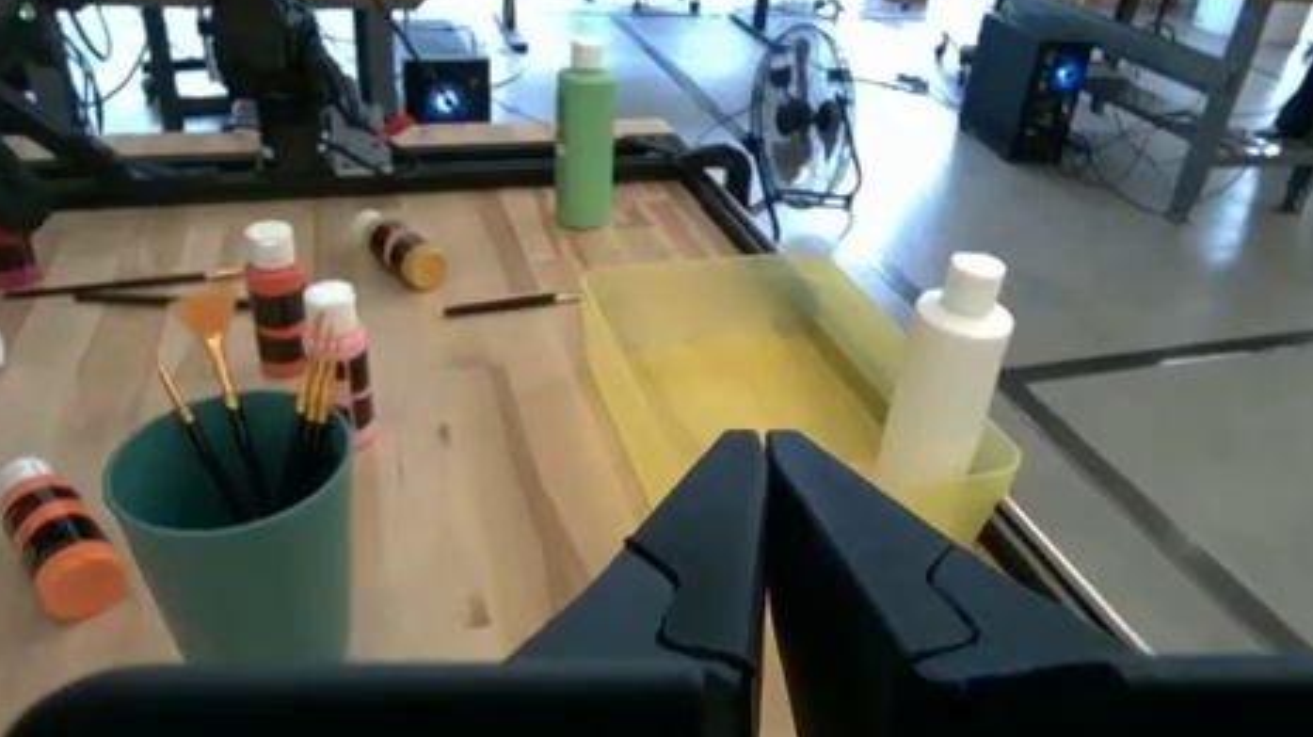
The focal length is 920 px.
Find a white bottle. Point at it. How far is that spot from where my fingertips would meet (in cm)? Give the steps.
Where the fingertips would meet: at (784, 476), depth ≈ 10.9 cm
White bottle: at (961, 331), depth ≈ 44.8 cm
Forward = object depth - fingertip depth = 44.8 - 10.9 = 33.9 cm
Right of the fingertips ≈ 11.9 cm
Down from the fingertips ≈ -1.3 cm
Total distance = √(forward² + right² + down²) = √(33.9² + 11.9² + (-1.3)²) = 36.0 cm
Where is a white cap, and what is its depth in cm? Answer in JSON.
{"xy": [269, 232], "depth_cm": 55.3}
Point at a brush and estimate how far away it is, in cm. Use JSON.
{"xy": [139, 283], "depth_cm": 67.0}
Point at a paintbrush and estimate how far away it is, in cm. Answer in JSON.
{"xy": [182, 410], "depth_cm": 36.3}
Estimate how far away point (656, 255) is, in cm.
78.9
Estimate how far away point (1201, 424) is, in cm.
212.4
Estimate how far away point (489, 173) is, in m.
0.876
